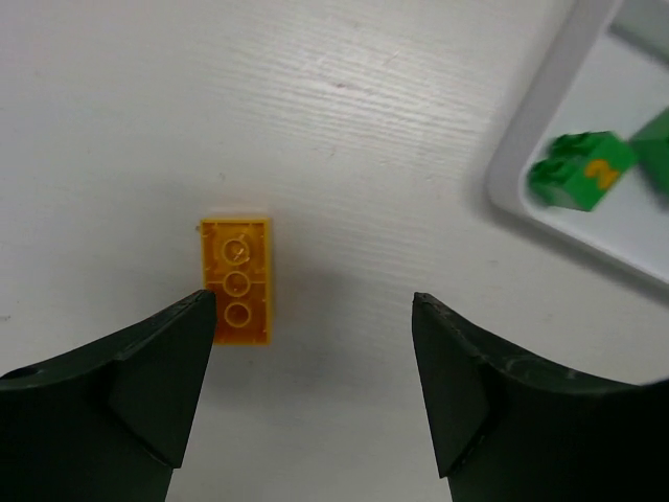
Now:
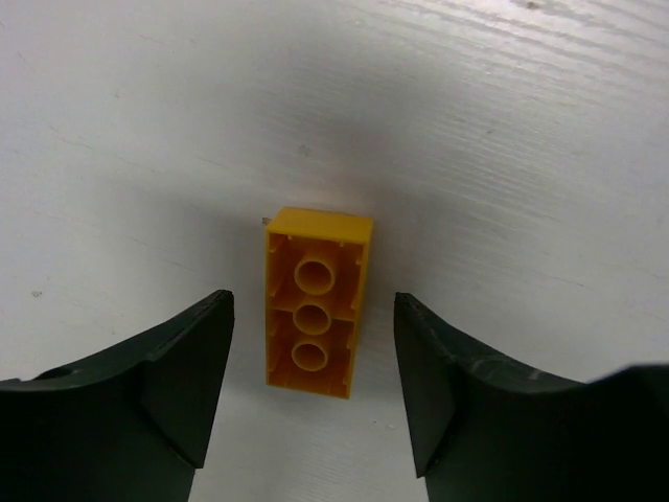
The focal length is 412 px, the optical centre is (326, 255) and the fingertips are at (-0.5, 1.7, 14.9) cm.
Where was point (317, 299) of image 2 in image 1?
[238, 268]
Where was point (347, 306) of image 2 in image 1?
[259, 271]
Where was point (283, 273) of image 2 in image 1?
[214, 254]
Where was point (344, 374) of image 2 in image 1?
[264, 325]
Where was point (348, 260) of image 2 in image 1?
[256, 239]
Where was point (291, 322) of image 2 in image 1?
[222, 290]
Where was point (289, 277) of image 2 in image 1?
[218, 256]
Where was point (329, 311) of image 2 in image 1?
[247, 276]
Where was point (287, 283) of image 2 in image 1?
[217, 261]
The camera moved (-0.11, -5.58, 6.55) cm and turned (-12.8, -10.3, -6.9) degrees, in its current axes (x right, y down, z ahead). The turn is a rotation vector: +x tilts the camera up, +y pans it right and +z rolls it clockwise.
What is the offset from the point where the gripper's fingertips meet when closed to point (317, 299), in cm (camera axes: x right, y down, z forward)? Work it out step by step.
Match in image 1: (238, 268)
Lens distortion: small
Corrected for the turn = (238, 268) rotated by (12.8, 10.3, 6.9) degrees = (317, 169)
Shift in y = 169 - 299 = -130 px
Pixels from centre = 169 - 255 = -86 px
Depth = (focal length × move down - pixels from centre × move ahead) / shift = (412 × (-5.58) - (-86) × 6.55) / (-130) = (-2298.96 - (-563.3)) / (-130) = -1735.66 / (-130) = 13.4 cm
Right of the camera = (x - centre x) × depth / focal length = (317 - 326) × 13.4 / 412 = -0.3 cm
Down from the camera = (y - centre y) × depth / focal length = (299 - 255) × 13.4 / 412 = 1.4 cm
From the fingertips = (right, down, depth) - fingertips = (-0.3, 1.4, 13.4) - (-0.5, 1.7, 14.9) = (0.2, -0.3, -1.5) cm
If I closed now, would that point be between the fingertips? maybe
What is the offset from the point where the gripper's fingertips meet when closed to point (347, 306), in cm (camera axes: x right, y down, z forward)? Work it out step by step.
Match in image 1: (259, 271)
Lens distortion: small
Corrected for the turn = (259, 271) rotated by (12.8, 10.3, 6.9) degrees = (337, 175)
Shift in y = 175 - 306 = -131 px
Pixels from centre = 175 - 255 = -80 px
Depth = (focal length × move down - pixels from centre × move ahead) / shift = (412 × (-5.58) - (-80) × 6.55) / (-131) = (-2298.96 - (-524)) / (-131) = -1774.96 / (-131) = 13.5 cm
Right of the camera = (x - centre x) × depth / focal length = (347 - 326) × 13.5 / 412 = 0.7 cm
Down from the camera = (y - centre y) × depth / focal length = (306 - 255) × 13.5 / 412 = 1.7 cm
From the fingertips = (right, down, depth) - fingertips = (0.7, 1.7, 13.5) - (-0.5, 1.7, 14.9) = (1.2, 0.0, -1.4) cm
If I closed now, would that point be between the fingertips? maybe
